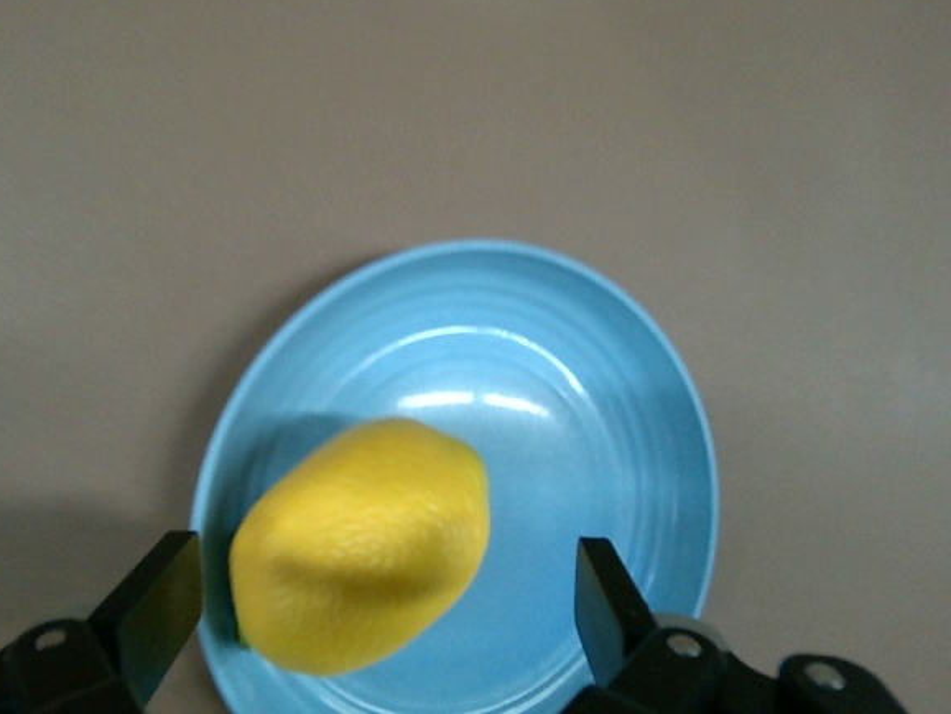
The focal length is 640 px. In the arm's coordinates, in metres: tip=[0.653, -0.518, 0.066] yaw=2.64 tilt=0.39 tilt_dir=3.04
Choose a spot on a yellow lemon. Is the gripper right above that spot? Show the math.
Yellow lemon: pixel (362, 543)
Where the gripper would land: (384, 562)
Error right in the image ≈ -0.006 m
Error up in the image ≈ 0.005 m
Image right, in the arm's axes = (cos(yaw), sin(yaw)) = (cos(2.64), sin(2.64)) = (-0.877, 0.481)
Image up, in the arm's axes = (-sin(yaw), cos(yaw)) = (-0.481, -0.877)
Move = error right * image right + error up * image up = -0.006 * (-0.877, 0.481) + 0.005 * (-0.481, -0.877) = (0.003, -0.007) m
New position = tip + move = (0.653, -0.518) + (0.003, -0.007) = (0.656, -0.525) m
Distance to move = sqrt(0.003^2 + (-0.007)^2) = 0.008 m
Lined up (within 0.02 m)? 0.008 < 0.02, so yes
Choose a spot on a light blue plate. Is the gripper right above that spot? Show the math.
Light blue plate: pixel (624, 420)
Where the gripper would land: (384, 562)
Error right in the image ≈ 0.114 m
Error up in the image ≈ 0.029 m
Image right, in the arm's axes = (cos(yaw), sin(yaw)) = (cos(2.64), sin(2.64)) = (-0.877, 0.481)
Image up, in the arm's axes = (-sin(yaw), cos(yaw)) = (-0.481, -0.877)
Move = error right * image right + error up * image up = 0.114 * (-0.877, 0.481) + 0.029 * (-0.481, -0.877) = (-0.114, 0.029) m
New position = tip + move = (0.653, -0.518) + (-0.114, 0.029) = (0.539, -0.489) m
Distance to move = sqrt((-0.114)^2 + 0.029^2) = 0.118 m
Lined up (within 0.02 m)? 0.118 >= 0.02, so no
